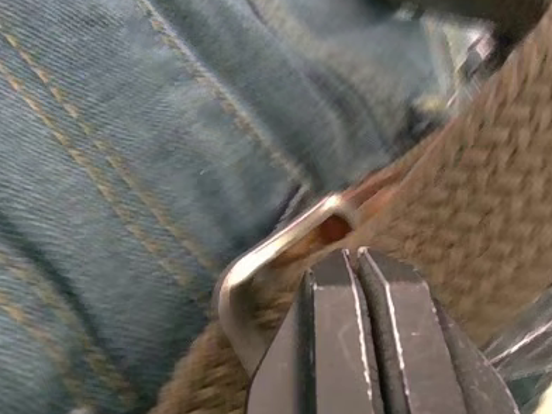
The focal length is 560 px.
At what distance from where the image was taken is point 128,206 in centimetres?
11.5

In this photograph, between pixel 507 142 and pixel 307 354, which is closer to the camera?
pixel 307 354

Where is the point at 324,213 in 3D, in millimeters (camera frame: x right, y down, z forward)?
(10, 1, 119)

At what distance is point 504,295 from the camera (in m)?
0.099

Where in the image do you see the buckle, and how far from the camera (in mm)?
(269, 266), 119 mm

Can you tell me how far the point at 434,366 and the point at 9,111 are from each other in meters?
0.090

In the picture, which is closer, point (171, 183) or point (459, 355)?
point (459, 355)

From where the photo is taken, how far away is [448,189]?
101 millimetres

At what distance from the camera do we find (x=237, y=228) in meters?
0.131

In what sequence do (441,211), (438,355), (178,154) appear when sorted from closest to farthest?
(438,355)
(441,211)
(178,154)

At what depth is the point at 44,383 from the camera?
0.292 feet

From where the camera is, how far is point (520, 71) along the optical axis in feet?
0.329

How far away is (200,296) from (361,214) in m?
0.038

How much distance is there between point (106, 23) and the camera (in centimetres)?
13.2

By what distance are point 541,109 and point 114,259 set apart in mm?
85

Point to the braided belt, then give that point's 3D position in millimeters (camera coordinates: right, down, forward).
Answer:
[523,165], at (46, -8, 101)

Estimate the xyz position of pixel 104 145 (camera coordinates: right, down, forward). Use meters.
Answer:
(-0.035, -0.013, 0.118)

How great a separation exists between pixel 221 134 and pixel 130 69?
25mm

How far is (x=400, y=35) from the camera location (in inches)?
9.36
